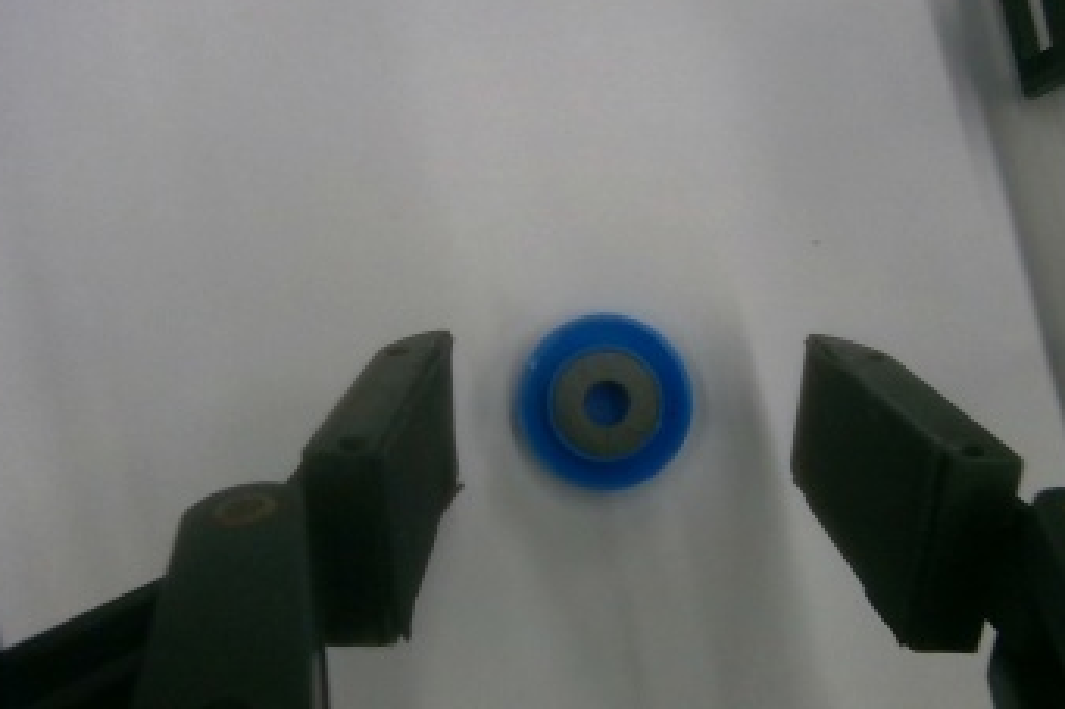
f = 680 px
Prompt: How wide must the gripper open to fit around the blue disc? In millimetres, please. Format: JSON
Response: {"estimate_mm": 29}

